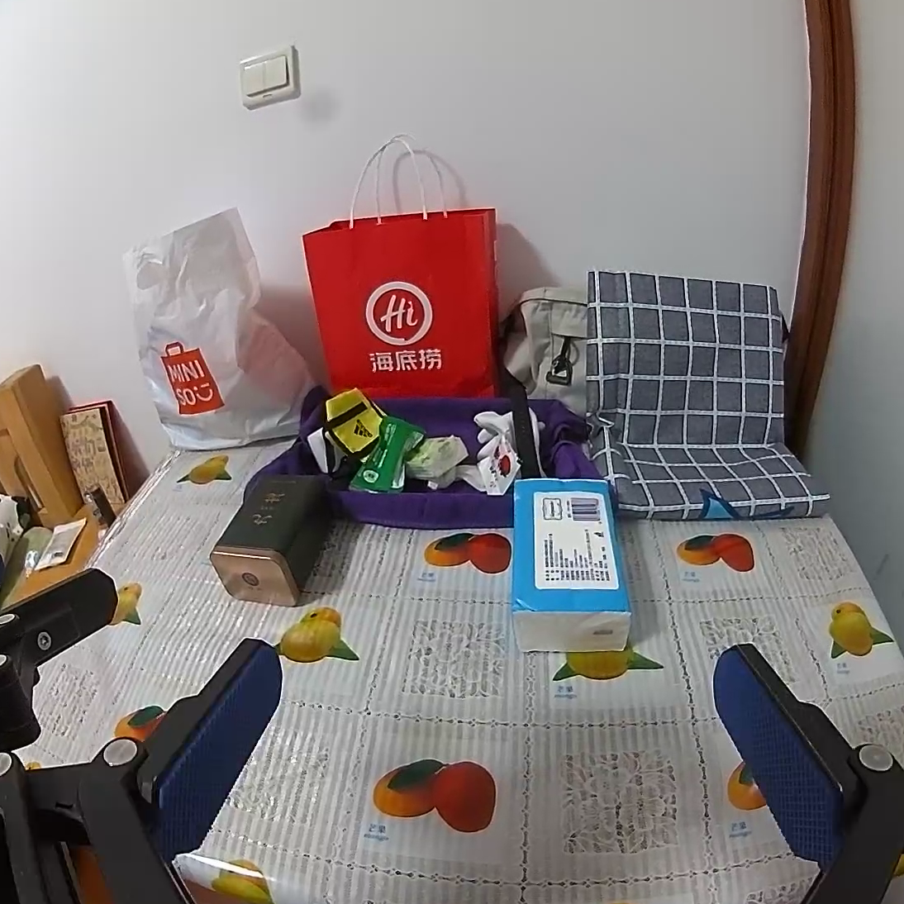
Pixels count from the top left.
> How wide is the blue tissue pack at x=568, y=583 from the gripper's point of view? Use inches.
My estimate is 3.4 in.
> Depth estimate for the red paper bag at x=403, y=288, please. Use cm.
Depth: 57.9 cm.
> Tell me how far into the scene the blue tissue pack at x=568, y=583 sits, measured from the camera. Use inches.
14.9 in, roughly.
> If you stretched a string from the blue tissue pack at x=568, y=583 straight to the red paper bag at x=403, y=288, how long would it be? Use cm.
I get 41.5 cm.
